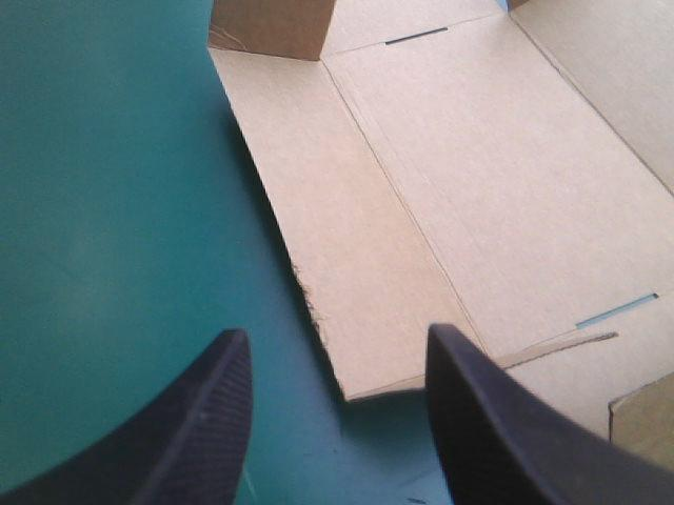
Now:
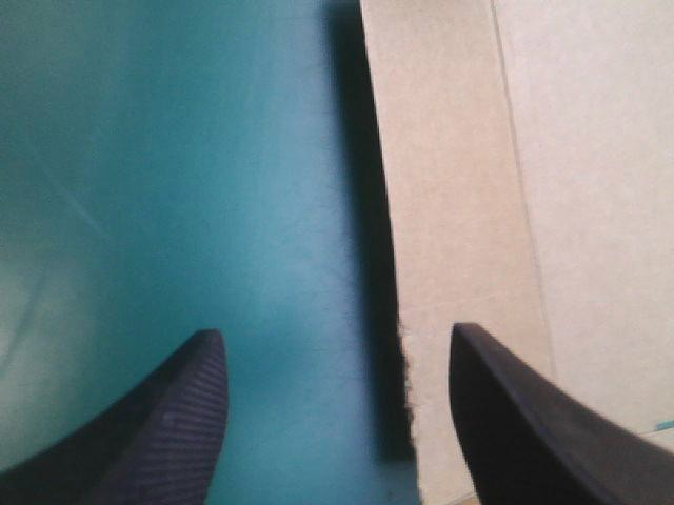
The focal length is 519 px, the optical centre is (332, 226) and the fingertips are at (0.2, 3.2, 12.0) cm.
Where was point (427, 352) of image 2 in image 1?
[321, 283]
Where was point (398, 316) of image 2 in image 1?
[291, 261]
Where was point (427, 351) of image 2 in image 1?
[321, 282]
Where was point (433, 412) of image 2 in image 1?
[337, 324]
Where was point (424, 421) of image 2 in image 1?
[330, 330]
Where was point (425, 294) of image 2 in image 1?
[312, 245]
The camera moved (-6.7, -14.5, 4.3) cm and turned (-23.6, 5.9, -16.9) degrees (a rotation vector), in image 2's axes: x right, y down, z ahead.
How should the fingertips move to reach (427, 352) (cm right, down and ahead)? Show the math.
Same point in image 1: (321, 283)
Lens distortion: small
With the camera's turn undone = (321, 283) rotated by (23.6, -5.9, 16.9) degrees = (281, 52)
Shift in y = 52 - 352 = -300 px
Pixels from centre = 52 - 226 = -174 px
Depth = (focal length · move down - pixels from centre · move ahead) / shift = (519 · (-14.5) - (-174) · 4.3) / (-300) = (-7525.5 - (-748.2)) / (-300) = -6777.3 / (-300) = 22.6 cm
Right of the camera = (x - centre x) · depth / focal length = (427 - 332) · 22.6 / 519 = 4.1 cm
Down from the camera = (y - centre y) · depth / focal length = (352 - 226) · 22.6 / 519 = 5.5 cm
Offset = (right, down, depth) - fingertips = (4.1, 5.5, 22.6) - (0.2, 3.2, 12.0) = (3.9, 2.3, 10.6) cm
Between the fingers? no
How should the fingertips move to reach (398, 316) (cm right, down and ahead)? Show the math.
Same point in image 1: (291, 261)
Lens distortion: small
With the camera's turn undone = (291, 261) rotated by (23.6, -5.9, 16.9) degrees = (256, 18)
Shift in y = 18 - 316 = -298 px
Pixels from centre = 18 - 226 = -208 px
Depth = (focal length · move down - pixels from centre · move ahead) / shift = (519 · (-14.5) - (-208) · 4.3) / (-298) = (-7525.5 - (-894.4)) / (-298) = -6631.1 / (-298) = 22.3 cm
Right of the camera = (x - centre x) · depth / focal length = (398 - 332) · 22.3 / 519 = 2.8 cm
Down from the camera = (y - centre y) · depth / focal length = (316 - 226) · 22.3 / 519 = 3.9 cm
Offset = (right, down, depth) - fingertips = (2.8, 3.9, 22.3) - (0.2, 3.2, 12.0) = (2.6, 0.7, 10.3) cm
Between the fingers? no
